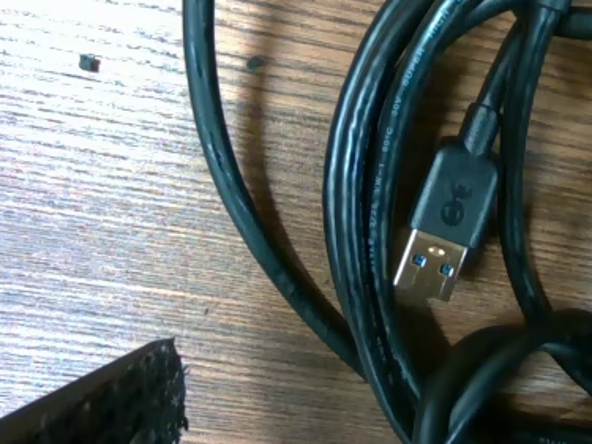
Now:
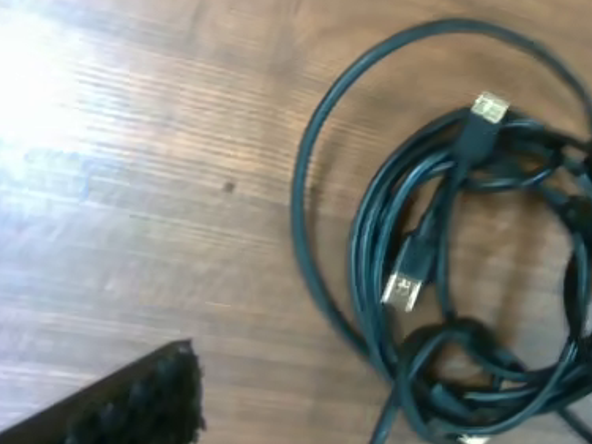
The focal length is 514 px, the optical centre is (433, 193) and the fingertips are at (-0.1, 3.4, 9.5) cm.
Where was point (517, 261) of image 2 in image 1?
out of view
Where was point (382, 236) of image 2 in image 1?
[384, 151]
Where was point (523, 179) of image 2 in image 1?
out of view
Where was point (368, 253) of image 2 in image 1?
[357, 188]
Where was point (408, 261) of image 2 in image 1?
[441, 201]
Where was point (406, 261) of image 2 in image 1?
[437, 201]
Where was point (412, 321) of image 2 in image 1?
[462, 315]
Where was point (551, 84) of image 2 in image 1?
out of view
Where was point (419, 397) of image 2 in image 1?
out of view
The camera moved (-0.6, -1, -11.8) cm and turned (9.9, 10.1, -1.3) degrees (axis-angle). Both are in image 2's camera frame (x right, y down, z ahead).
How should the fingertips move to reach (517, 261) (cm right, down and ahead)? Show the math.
Match in image 1: out of view, so can't triangulate
Estimated depth ≈ 24.6 cm
Right of the camera = (x − centre x) × depth / focal length = (517 − 433) × 24.6 / 514 = 4.0 cm
Down from the camera = (y − centre y) × depth / focal length = (261 − 193) × 24.6 / 514 = 3.3 cm
From the fingertips = (right, down, depth) − fingertips = (4.0, 3.3, 24.6) − (-0.1, 3.4, 9.5) = (4.1, -0.1, 15.1) cm
Would closing now pinch that exact spot? no
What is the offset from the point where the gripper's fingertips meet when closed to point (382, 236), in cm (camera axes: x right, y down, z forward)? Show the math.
Match in image 1: (384, 151)
Lens distortion: small
Without the rotation = (384, 151) rotated by (-9.9, -10.1, 1.3) degrees = (290, 238)
Disparity in x = 290 − 382 = -92 px
Pixels from centre = 290 − 433 = -143 px
Depth = (focal length × move right − pixels from centre × move ahead) / disparity = (514 × (-0.6) − (-143) × (-11.8)) / (-92) = (-308.4 − 1687.4) / (-92) = -1995.8 / (-92) = 21.7 cm
Right of the camera = (x − centre x) × depth / focal length = (382 − 433) × 21.7 / 514 = -2.2 cm
Down from the camera = (y − centre y) × depth / focal length = (236 − 193) × 21.7 / 514 = 1.8 cm
From the fingertips = (right, down, depth) − fingertips = (-2.2, 1.8, 21.7) − (-0.1, 3.4, 9.5) = (-2.1, -1.6, 12.2) cm
Would closing now pinch that exact spot? no
